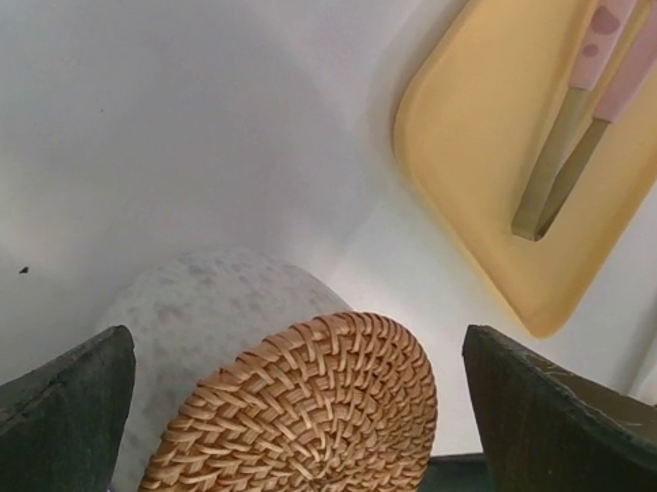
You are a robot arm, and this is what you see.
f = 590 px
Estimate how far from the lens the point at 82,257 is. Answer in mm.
approximately 194 mm

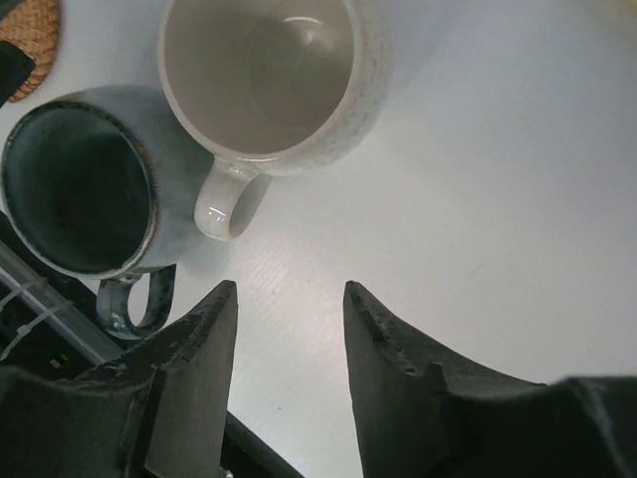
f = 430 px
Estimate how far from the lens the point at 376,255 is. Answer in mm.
approximately 254 mm

